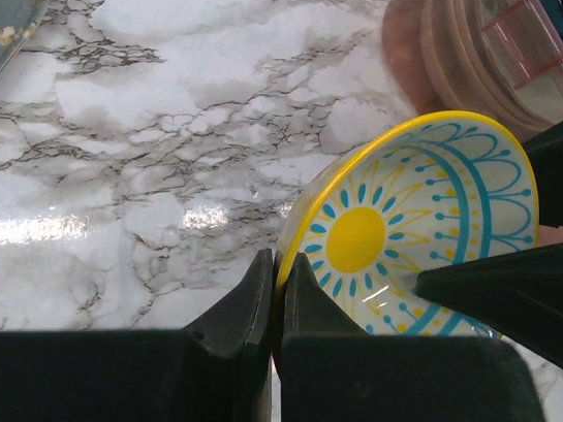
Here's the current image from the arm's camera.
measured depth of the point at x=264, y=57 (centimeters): 34.1
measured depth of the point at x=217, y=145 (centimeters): 31.7
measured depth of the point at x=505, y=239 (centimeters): 17.0
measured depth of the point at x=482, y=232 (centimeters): 17.5
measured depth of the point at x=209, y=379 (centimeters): 4.7
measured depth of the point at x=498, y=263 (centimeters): 14.4
